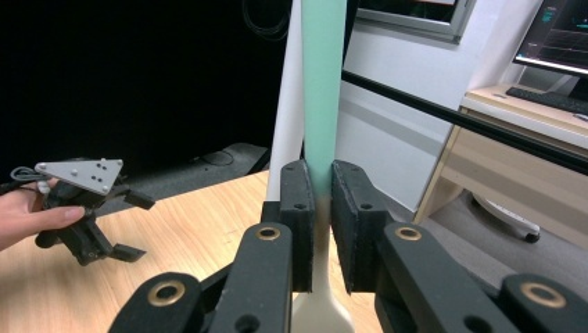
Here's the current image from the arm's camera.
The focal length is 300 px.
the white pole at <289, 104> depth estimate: 17 centimetres
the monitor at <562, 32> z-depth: 128 centimetres
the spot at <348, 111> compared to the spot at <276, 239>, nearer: The spot at <276, 239>
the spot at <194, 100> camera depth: 160 centimetres
